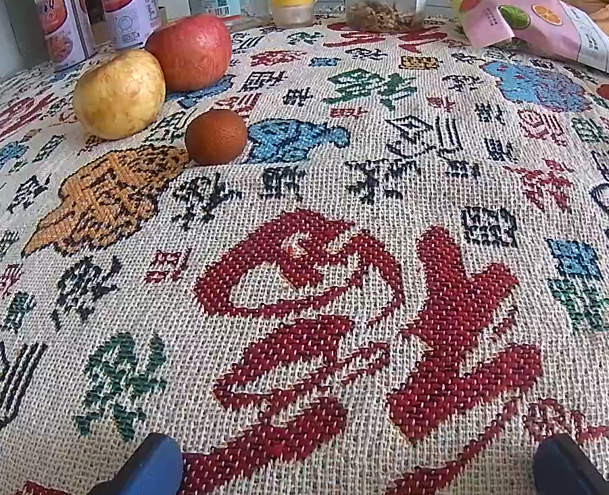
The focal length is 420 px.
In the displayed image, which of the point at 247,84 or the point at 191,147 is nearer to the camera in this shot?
the point at 191,147

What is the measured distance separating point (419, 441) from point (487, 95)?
23.1cm

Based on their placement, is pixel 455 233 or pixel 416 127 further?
pixel 416 127

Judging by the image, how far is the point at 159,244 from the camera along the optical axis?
17.1 centimetres

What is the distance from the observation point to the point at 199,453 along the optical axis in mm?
105

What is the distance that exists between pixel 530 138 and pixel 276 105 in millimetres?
152

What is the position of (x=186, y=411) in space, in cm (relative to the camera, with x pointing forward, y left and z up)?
(11.5, 3.6, -4.8)

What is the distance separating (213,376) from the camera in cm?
12.2

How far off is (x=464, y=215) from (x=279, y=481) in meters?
0.124

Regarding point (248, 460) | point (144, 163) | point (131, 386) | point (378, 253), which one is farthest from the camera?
point (144, 163)

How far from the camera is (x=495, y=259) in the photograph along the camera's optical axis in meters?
0.146

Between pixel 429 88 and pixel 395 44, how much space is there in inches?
4.13

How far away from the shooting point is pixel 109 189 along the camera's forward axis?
0.207 metres

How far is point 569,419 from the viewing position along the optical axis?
0.097 meters

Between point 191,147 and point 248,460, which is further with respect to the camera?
point 191,147

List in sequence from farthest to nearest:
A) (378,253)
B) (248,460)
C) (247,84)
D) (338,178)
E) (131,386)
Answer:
(247,84)
(338,178)
(378,253)
(131,386)
(248,460)

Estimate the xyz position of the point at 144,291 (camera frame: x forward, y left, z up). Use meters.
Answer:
(0.152, 0.062, -0.015)

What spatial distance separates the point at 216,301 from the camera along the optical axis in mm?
144

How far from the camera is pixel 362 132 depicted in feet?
0.698

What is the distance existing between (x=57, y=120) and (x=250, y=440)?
13.24 inches

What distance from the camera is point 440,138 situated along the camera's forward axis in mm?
208

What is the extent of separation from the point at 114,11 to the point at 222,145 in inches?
13.58

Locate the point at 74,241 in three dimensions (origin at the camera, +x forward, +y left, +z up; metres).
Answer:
(0.181, 0.112, 0.007)
